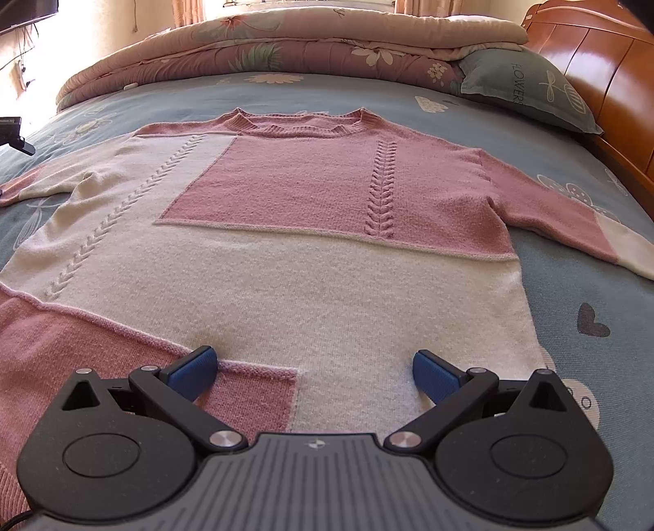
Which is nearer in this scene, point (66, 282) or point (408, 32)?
point (66, 282)

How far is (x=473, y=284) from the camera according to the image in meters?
0.18

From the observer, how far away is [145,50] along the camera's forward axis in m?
0.72

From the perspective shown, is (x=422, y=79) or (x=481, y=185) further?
(x=422, y=79)

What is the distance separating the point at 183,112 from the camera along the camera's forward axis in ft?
1.45

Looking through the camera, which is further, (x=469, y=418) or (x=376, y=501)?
(x=469, y=418)

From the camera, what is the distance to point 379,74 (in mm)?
690

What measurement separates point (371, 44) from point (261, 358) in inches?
35.80

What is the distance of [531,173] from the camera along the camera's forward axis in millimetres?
339

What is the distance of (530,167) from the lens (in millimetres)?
355

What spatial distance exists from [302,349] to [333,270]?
0.187ft

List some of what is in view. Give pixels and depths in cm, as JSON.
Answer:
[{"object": "sweater", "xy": [285, 229], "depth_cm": 20.8}, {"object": "grey-green pillow", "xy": [527, 88], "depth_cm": 50.7}]

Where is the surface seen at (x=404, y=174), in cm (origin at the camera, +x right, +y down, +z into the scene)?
(8.3, -10.2, 27.0)

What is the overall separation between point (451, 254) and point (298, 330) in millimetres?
118

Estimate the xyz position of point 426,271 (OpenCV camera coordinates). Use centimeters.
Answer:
(7.1, -0.6, 18.7)

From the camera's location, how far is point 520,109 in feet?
1.84

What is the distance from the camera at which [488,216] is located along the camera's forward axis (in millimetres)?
208

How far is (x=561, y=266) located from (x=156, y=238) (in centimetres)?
33.1
